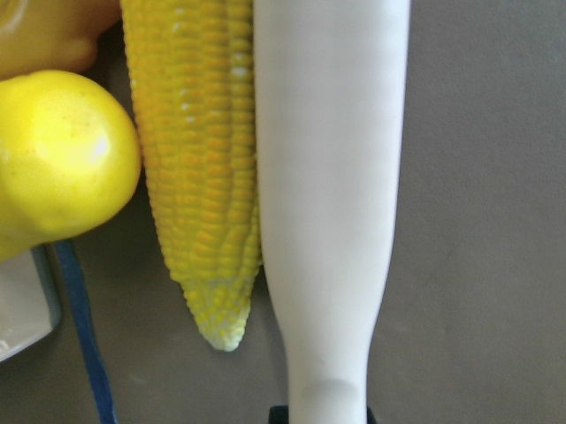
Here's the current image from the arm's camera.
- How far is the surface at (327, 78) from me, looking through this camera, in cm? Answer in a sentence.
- The surface at (327, 78) is at a depth of 9.1 centimeters.
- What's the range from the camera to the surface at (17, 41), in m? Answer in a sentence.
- The estimated depth of the surface at (17, 41) from the camera is 0.137 meters.
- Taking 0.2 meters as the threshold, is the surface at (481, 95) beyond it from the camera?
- No.
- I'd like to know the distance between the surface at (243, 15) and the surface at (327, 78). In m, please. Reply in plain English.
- Straight-line distance, the surface at (243, 15) to the surface at (327, 78): 0.035 meters.
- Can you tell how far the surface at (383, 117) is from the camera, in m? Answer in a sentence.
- In this image, the depth of the surface at (383, 117) is roughly 0.094 meters.
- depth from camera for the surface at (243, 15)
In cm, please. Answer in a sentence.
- The range from the camera to the surface at (243, 15) is 10.8 centimeters.
